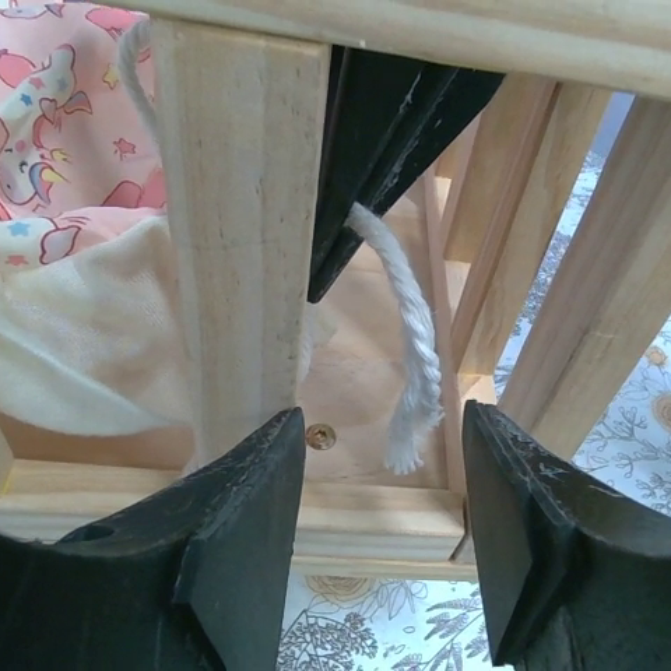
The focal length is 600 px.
lateral move to align with the slat seen at (243, 83):
Left 0.020 m.
the slat seen at (243, 83) depth value:
0.086 m.
